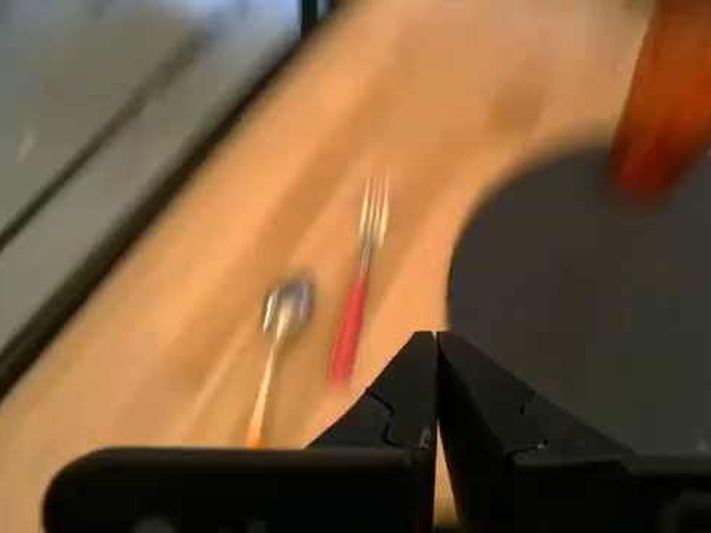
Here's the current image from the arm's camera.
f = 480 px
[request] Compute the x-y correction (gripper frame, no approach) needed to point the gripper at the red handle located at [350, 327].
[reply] left 33 millimetres, then down 127 millimetres
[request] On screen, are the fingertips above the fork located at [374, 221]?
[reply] no
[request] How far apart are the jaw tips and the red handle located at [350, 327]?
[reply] about 296 millimetres
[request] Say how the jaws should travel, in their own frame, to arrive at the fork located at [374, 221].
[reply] left 14 millimetres, then down 54 millimetres, then forward 341 millimetres
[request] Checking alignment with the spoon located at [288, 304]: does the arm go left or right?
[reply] left
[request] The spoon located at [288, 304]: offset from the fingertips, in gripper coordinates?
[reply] left 90 millimetres, then down 118 millimetres, then forward 295 millimetres
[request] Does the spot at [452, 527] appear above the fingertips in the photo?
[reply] no
